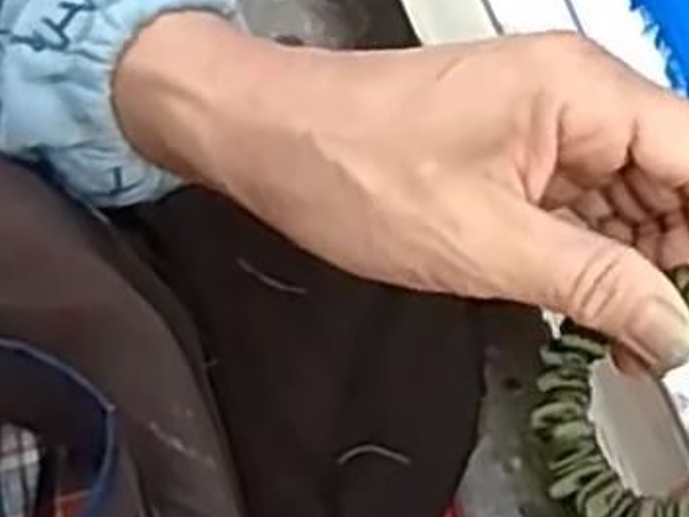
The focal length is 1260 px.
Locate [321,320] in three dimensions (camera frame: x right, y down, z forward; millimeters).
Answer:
(-9, 27, 582)

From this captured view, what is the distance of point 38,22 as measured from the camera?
0.305m

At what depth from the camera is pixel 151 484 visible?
0.315 meters

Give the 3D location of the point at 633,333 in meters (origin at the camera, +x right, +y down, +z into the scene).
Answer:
(0.064, 0.017, 0.277)

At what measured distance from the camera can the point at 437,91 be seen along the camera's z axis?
276mm

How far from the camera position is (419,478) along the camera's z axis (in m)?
0.615

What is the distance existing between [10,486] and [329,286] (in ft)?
0.976

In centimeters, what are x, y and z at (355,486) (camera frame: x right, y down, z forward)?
(0.7, 10.9, 62.4)

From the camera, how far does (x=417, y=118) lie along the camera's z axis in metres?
0.274

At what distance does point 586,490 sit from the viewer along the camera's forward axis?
28.1cm

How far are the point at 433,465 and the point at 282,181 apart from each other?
1.168 ft

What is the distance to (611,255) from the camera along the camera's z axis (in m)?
0.279

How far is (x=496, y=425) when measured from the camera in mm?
1133

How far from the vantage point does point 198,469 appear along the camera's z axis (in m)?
0.314

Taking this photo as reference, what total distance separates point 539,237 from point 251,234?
0.296 meters

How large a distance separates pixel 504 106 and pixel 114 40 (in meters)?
0.097
